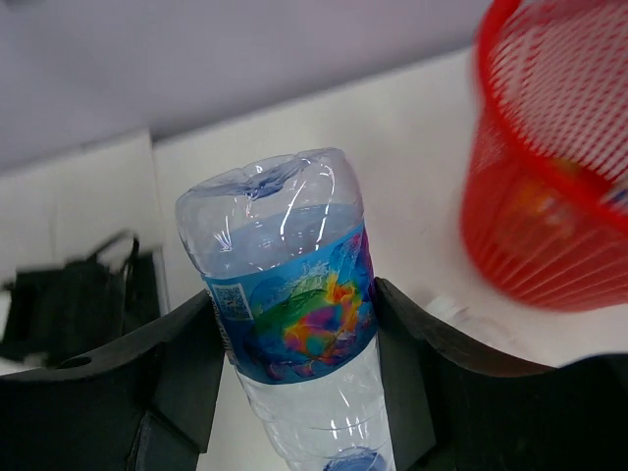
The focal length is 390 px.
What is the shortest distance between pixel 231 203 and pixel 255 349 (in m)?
0.044

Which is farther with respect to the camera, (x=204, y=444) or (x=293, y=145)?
(x=293, y=145)

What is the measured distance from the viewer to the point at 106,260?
0.455 metres

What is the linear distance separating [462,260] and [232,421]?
0.283 m

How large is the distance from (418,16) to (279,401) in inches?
20.24

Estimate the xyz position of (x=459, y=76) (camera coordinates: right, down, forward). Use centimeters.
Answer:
(19.9, -22.5, 53.3)

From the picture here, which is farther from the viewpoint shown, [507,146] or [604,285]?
[604,285]

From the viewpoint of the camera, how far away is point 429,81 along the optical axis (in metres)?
0.534

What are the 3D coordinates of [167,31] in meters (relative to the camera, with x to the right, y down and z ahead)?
(-0.160, -0.223, 0.414)

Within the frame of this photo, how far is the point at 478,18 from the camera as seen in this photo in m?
0.518

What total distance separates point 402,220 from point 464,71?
0.257 m

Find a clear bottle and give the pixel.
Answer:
[294,330]

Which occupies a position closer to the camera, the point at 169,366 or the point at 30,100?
the point at 169,366

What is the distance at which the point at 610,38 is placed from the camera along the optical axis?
306 millimetres

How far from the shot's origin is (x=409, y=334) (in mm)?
91

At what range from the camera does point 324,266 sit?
10.9 centimetres

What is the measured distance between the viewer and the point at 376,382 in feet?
0.449

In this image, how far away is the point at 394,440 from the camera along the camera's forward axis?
0.110 m
